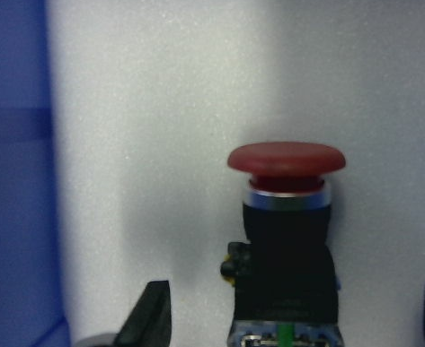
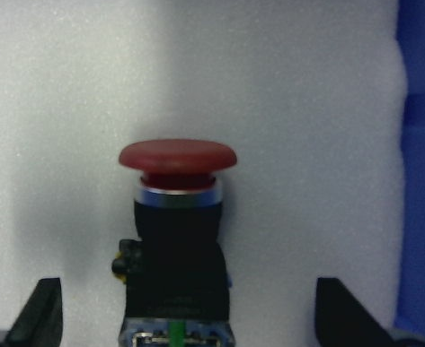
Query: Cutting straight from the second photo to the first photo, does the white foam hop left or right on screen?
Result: right
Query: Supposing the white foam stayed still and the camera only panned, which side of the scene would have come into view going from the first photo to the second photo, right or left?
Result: right
